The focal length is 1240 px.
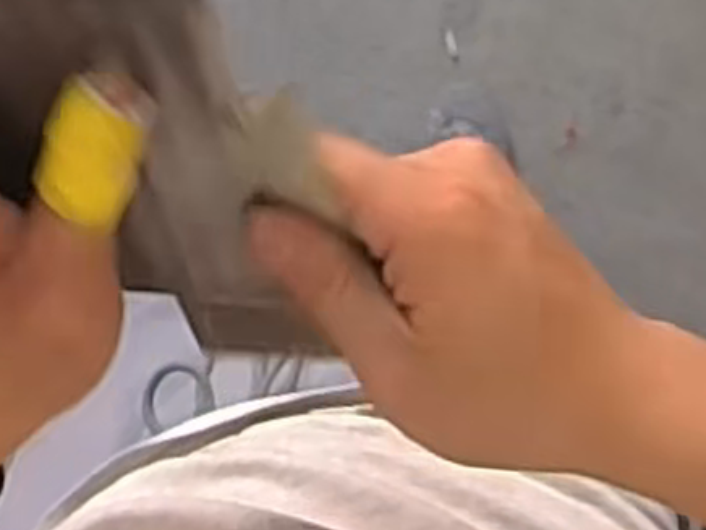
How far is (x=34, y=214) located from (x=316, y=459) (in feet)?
0.604

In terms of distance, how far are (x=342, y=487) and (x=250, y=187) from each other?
0.460 ft

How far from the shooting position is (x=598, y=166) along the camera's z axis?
137.0 centimetres

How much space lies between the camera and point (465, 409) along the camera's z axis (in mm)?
342

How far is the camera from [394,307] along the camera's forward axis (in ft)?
1.120

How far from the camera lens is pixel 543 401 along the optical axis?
341 millimetres

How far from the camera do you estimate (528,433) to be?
0.346m

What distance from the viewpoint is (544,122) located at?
135.6 centimetres

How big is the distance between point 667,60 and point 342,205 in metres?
1.087

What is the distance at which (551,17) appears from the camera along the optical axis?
4.399 ft

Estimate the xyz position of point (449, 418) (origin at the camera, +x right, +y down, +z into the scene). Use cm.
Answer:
(2.6, 4.1, 34.3)

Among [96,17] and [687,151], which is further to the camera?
[687,151]

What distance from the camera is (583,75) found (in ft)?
4.442

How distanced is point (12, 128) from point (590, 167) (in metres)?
1.111

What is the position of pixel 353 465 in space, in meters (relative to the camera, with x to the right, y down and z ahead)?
(0.000, 0.074, 0.474)

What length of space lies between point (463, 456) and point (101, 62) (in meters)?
0.145

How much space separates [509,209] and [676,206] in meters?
1.105

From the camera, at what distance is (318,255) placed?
34.8 cm

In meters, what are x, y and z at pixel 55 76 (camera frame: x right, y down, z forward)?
(-0.075, -0.047, 0.310)
